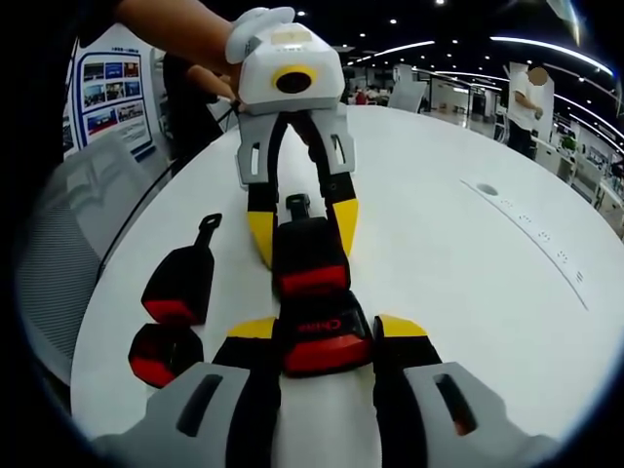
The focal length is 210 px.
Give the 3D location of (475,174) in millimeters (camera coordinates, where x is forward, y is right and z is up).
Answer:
(315, 313, 110)

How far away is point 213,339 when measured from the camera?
0.113m

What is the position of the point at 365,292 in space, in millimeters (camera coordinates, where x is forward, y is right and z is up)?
(141, 33, -46)

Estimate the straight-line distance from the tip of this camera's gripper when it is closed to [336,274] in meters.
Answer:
0.034

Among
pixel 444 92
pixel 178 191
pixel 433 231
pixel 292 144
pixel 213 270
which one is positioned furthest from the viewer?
pixel 444 92

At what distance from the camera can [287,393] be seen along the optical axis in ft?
0.285

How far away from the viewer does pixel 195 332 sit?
0.380 ft

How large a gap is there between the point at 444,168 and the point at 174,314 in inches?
17.54

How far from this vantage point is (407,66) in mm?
3953

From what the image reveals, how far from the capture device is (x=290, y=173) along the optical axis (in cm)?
33.5

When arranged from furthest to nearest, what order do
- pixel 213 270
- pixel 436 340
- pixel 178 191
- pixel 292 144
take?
pixel 292 144 → pixel 178 191 → pixel 213 270 → pixel 436 340

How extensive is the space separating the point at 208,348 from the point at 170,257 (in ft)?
0.273

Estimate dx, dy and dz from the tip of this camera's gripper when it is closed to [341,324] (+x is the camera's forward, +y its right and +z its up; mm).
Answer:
(-27, 8, 12)

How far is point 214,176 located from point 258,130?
281 millimetres

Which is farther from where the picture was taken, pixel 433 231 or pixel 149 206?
pixel 149 206

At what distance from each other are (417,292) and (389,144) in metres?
0.415

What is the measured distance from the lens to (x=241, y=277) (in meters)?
0.160

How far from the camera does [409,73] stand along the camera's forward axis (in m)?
4.060

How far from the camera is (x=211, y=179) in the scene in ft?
1.182

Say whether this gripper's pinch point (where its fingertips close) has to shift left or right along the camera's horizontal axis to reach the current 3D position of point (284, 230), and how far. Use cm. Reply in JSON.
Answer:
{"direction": "left", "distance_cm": 3.1}

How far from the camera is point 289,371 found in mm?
92

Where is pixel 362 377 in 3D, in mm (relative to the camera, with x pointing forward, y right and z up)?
(92, 24, -84)

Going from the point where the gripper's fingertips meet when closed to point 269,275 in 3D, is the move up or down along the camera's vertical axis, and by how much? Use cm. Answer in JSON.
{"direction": "up", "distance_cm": 2.4}

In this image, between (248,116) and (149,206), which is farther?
(149,206)

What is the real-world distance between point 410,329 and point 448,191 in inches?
9.91

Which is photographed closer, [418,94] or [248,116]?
[248,116]

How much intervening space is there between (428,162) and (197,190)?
447 mm
